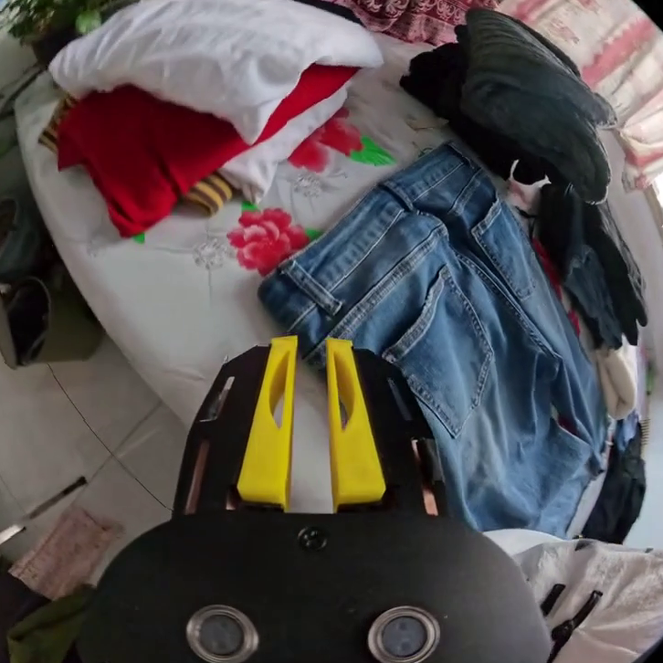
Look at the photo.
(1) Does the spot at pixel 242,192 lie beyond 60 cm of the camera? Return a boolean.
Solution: false
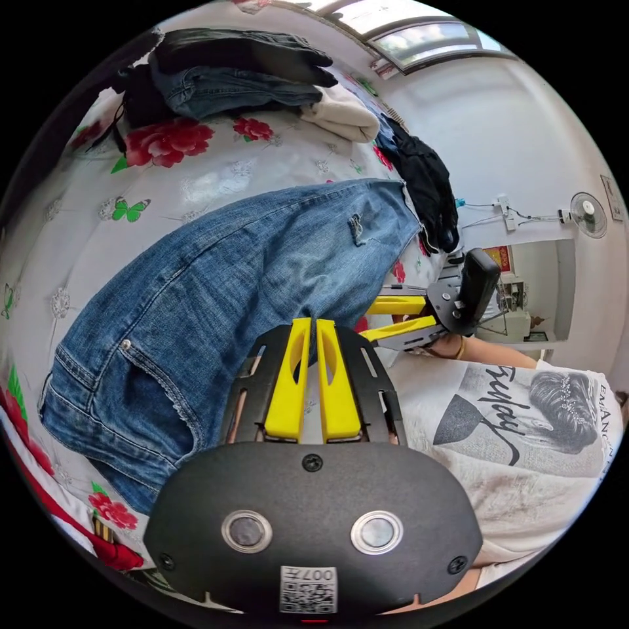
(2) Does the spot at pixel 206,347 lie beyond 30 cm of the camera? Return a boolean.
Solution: false
